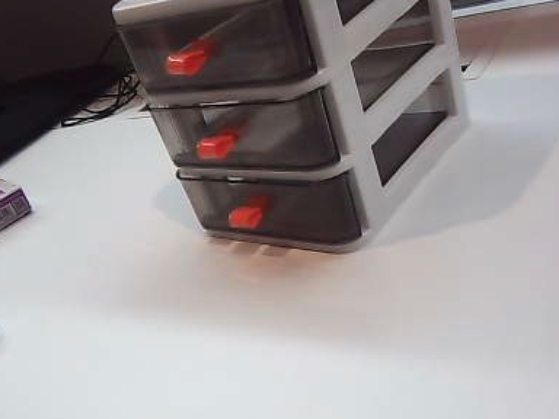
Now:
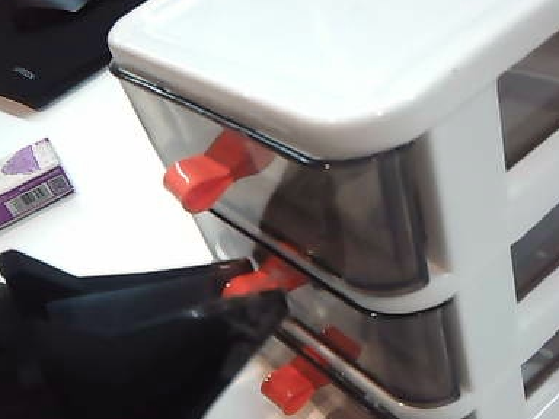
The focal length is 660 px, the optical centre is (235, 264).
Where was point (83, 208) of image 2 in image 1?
[44, 218]
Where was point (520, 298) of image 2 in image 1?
[364, 110]
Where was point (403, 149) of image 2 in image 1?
out of view
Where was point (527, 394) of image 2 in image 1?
[382, 184]
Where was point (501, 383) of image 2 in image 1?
[364, 154]
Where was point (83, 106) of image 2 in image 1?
[14, 170]
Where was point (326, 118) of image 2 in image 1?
out of view
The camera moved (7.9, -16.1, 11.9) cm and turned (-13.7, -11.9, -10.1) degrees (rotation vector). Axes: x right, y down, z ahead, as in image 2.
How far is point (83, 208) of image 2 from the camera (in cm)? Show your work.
In image 1: (44, 218)
Lens distortion: small
Without the rotation = (44, 218) rotated by (13.7, 11.9, 10.1) degrees = (205, 37)
Disparity in y = 37 - 208 = -171 px
Pixels from centre = 37 - 264 = -227 px
Depth = (focal length · move down - pixels from centre · move ahead) / disparity = (660 · (-16.1) - (-227) · 11.9) / (-171) = (-10626 - (-2701.3)) / (-171) = -7924.7 / (-171) = 46.3 cm
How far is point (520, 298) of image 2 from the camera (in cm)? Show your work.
In image 1: (364, 110)
Lens distortion: small
Without the rotation = (364, 110) rotated by (13.7, 11.9, 10.1) degrees = (580, -45)
Disparity in y = -45 - 298 = -343 px
Pixels from centre = -45 - 264 = -309 px
Depth = (focal length · move down - pixels from centre · move ahead) / disparity = (660 · (-16.1) - (-309) · 11.9) / (-343) = (-10626 - (-3677.1)) / (-343) = -6948.9 / (-343) = 20.3 cm
